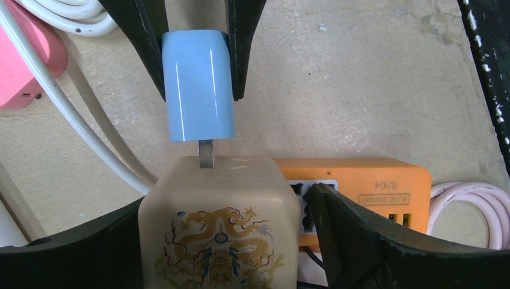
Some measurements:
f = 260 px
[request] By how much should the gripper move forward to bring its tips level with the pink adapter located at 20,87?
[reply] 40 millimeters
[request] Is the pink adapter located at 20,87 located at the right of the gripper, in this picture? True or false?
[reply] False
